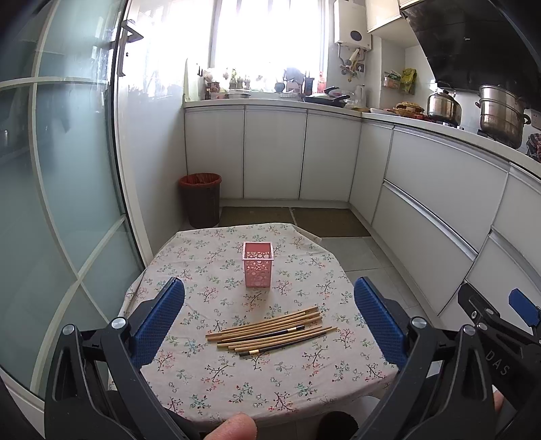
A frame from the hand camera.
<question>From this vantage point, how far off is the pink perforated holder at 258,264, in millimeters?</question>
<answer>505mm.</answer>
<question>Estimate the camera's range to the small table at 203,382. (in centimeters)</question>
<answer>29.7cm.</answer>
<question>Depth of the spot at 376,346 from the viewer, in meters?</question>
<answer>0.373m.</answer>
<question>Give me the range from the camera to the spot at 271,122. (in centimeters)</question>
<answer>123.2cm.</answer>
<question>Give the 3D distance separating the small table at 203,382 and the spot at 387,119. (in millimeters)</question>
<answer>1333mm.</answer>
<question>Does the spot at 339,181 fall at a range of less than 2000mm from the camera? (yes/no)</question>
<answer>Yes.</answer>
